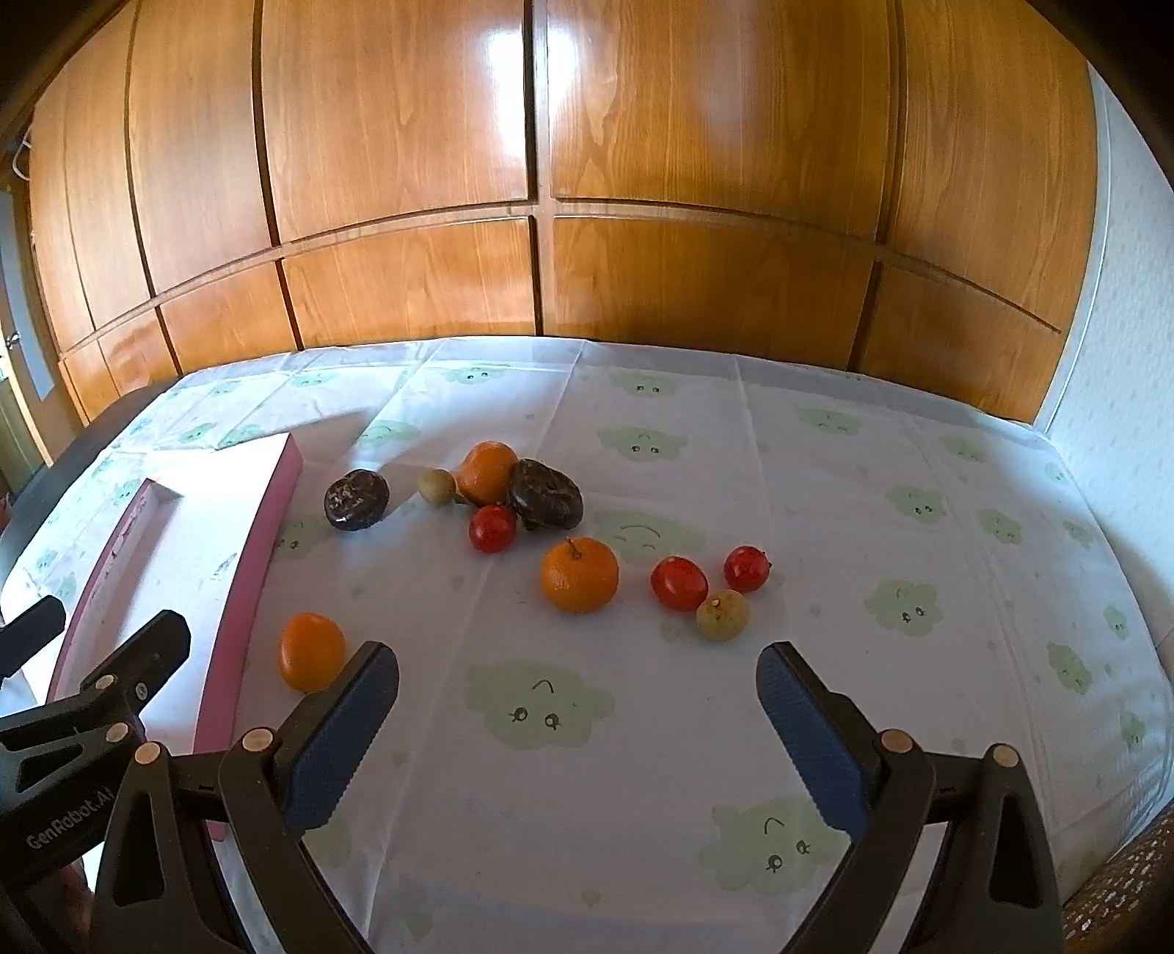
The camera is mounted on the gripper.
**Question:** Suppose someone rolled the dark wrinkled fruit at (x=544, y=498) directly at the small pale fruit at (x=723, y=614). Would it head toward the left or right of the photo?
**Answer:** right

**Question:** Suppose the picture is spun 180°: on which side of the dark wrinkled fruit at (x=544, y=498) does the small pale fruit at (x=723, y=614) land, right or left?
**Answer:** left

